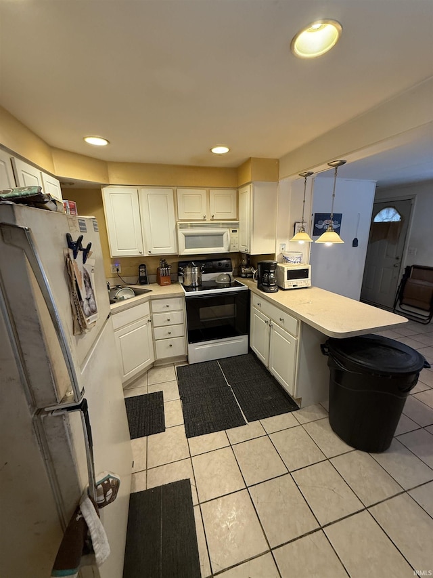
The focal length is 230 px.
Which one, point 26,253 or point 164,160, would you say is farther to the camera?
point 164,160

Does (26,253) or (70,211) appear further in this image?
(70,211)

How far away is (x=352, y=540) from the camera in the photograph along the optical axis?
3.93 feet

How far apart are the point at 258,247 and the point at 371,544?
8.01 ft

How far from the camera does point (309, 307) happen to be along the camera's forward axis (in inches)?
78.5

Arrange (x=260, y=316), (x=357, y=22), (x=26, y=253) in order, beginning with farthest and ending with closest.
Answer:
1. (x=260, y=316)
2. (x=357, y=22)
3. (x=26, y=253)

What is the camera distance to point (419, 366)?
1.45m

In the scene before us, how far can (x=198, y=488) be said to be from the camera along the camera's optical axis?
4.80 feet

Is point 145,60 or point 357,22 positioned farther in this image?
point 145,60

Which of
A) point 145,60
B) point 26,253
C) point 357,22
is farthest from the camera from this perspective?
point 145,60

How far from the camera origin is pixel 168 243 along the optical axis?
2891 millimetres

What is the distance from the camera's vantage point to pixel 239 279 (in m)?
3.15

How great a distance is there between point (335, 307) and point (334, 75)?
1.57 metres

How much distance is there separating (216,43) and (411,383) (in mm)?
2169

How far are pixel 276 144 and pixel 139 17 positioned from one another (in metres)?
1.61

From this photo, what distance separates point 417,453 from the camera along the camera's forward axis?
164cm

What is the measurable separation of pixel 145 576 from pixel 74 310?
1.38 meters

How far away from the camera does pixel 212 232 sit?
2900 millimetres

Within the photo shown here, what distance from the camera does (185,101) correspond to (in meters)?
1.42

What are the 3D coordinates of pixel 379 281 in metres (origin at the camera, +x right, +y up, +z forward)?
(3.37, 0.15, 4.67)

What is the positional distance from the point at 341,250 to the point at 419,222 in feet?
5.36

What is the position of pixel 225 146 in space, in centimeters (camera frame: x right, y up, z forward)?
(9, 138, 219)

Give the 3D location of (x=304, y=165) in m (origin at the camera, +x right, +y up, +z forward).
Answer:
(0.85, 1.20, 2.19)
